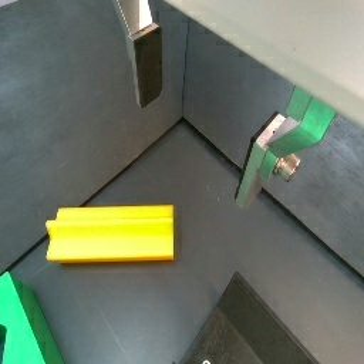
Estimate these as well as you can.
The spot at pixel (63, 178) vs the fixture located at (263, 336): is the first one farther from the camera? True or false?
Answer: true
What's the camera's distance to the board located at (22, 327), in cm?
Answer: 21.0 cm
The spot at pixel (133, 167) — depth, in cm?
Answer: 36.5 cm
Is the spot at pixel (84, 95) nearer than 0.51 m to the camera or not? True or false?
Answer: true
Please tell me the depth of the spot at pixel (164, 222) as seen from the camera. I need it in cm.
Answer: 26.4 cm
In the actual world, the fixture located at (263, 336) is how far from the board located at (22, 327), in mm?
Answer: 241 mm
